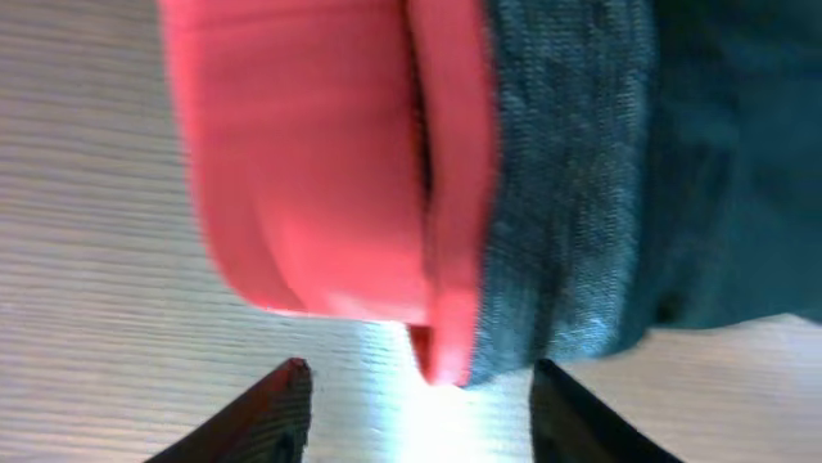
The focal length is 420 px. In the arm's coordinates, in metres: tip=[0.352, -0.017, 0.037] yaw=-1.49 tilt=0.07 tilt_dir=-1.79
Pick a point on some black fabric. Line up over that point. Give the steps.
Black fabric: pixel (709, 193)
Where the gripper would land: (401, 266)
Offset right in the image ≈ 0.095 m
Offset up in the image ≈ 0.026 m
Image right, in the arm's axes = (cos(yaw), sin(yaw)) = (cos(-1.49), sin(-1.49)) = (0.081, -0.997)
Image up, in the arm's axes = (-sin(yaw), cos(yaw)) = (0.997, 0.081)
Move = offset right * image right + offset up * image up = 0.095 * (0.081, -0.997) + 0.026 * (0.997, 0.081) = (0.034, -0.093) m
Target = tip + move = (0.352, -0.017) + (0.034, -0.093) = (0.386, -0.110) m
Length of the move = sqrt(0.034^2 + (-0.093)^2) = 0.099 m
Already lined up (within 0.02 m)? 0.099 >= 0.02, so no
